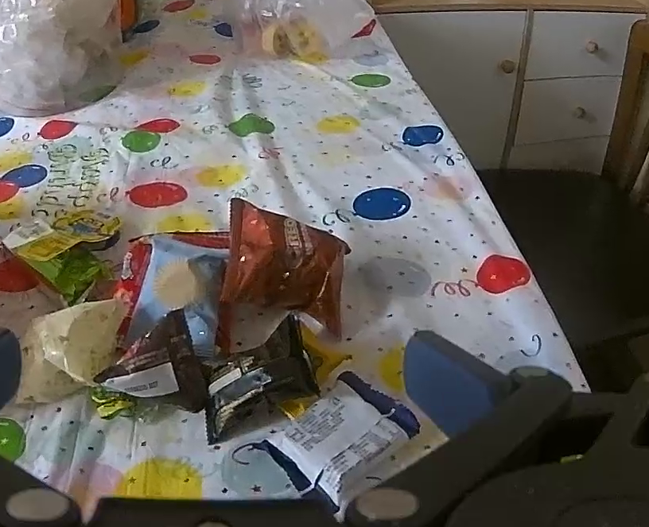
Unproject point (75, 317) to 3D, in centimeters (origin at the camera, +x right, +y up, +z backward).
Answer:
(-15.4, -3.6, -34.8)

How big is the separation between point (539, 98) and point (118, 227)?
2.764 feet

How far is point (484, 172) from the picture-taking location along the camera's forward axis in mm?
1115

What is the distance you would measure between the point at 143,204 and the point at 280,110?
213 millimetres

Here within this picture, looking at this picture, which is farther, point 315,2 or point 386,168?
point 315,2

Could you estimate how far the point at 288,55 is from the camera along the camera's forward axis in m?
0.751

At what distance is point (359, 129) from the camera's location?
0.613 meters

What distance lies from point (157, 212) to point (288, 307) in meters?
0.171

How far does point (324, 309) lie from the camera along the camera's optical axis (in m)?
0.399

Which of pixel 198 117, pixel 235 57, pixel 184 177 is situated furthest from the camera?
pixel 235 57

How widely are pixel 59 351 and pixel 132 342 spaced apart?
0.189ft

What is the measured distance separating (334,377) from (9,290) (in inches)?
10.44

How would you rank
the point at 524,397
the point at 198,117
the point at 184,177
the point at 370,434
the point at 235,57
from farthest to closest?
the point at 235,57, the point at 198,117, the point at 184,177, the point at 370,434, the point at 524,397

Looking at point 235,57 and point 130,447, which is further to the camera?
point 235,57

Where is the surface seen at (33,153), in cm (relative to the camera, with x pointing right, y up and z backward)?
(-31.2, 11.6, -57.6)

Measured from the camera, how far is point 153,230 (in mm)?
485

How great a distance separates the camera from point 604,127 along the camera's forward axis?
1.091 m

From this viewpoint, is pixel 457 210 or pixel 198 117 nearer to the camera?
pixel 457 210

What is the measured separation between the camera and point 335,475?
1.020ft

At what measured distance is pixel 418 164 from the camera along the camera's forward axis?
0.569m

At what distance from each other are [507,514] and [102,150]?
595 mm

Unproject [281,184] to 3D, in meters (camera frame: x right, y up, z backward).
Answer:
(-0.038, 0.071, -0.535)

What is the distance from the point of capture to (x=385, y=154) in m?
0.578
